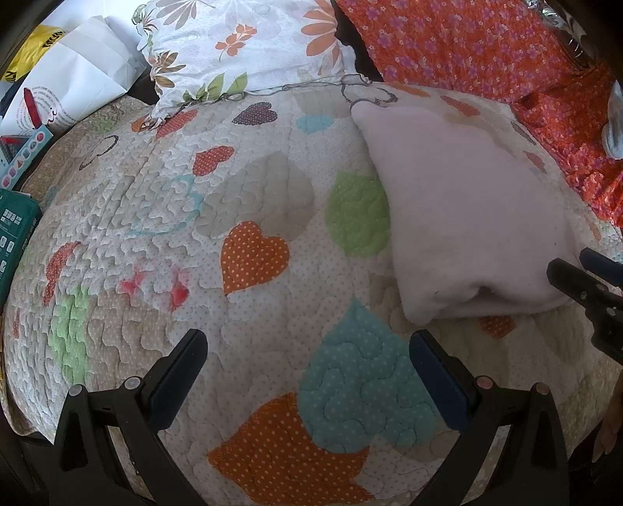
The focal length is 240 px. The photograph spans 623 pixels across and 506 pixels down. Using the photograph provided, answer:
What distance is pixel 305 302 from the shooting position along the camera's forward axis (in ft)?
0.497

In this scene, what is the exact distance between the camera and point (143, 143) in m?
0.303

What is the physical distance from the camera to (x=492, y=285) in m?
0.097

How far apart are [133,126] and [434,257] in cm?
57.3

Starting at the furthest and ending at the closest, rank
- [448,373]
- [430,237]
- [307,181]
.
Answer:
[307,181] → [430,237] → [448,373]

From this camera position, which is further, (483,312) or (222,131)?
(222,131)

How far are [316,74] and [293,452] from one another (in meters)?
0.517

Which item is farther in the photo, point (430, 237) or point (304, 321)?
point (304, 321)

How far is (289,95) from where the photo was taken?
0.337 m

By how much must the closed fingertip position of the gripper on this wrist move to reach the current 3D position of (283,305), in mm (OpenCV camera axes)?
(-16, -6, 20)

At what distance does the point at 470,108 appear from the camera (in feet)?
1.075

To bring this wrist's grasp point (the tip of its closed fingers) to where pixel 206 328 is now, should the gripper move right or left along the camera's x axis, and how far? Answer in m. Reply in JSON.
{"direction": "left", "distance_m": 0.067}

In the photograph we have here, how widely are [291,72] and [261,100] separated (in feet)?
0.274

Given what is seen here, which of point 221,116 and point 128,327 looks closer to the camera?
point 128,327

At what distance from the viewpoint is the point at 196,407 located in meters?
0.114

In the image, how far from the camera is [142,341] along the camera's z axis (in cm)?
13.5

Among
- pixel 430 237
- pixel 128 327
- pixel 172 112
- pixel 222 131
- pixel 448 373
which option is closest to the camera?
pixel 448 373

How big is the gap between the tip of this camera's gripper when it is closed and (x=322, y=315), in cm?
1.8

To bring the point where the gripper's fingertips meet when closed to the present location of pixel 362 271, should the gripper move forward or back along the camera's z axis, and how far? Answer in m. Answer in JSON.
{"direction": "forward", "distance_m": 0.031}

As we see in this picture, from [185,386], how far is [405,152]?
202 mm

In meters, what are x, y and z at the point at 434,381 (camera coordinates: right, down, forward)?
(0.050, 0.048, 0.077)

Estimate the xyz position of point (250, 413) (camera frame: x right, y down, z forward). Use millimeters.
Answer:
(-34, 88, 114)

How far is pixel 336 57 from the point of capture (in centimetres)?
33.0

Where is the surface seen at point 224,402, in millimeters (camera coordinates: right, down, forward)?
(-50, 84, 117)

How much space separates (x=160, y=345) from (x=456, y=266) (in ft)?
0.615

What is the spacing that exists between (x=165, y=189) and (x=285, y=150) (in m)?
0.149

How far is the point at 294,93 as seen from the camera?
1.116 feet
